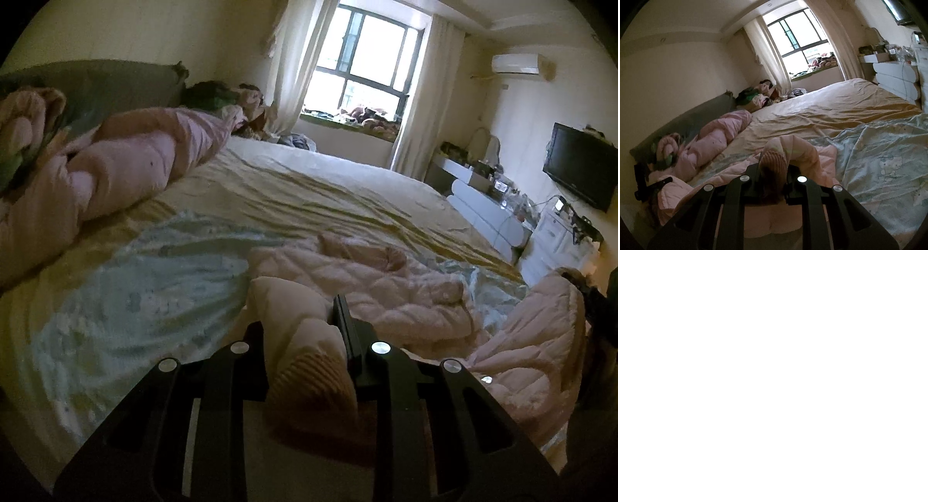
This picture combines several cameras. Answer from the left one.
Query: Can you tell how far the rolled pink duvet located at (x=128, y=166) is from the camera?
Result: It's about 495 mm away.
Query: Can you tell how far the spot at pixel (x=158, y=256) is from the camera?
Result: It's about 461 mm away.
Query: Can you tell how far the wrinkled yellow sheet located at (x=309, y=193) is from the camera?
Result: It's about 930 mm away.
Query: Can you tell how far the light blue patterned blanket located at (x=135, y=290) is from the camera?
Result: It's about 369 mm away.
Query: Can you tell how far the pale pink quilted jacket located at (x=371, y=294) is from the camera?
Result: It's about 415 mm away.
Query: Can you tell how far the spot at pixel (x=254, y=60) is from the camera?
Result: It's about 2075 mm away.
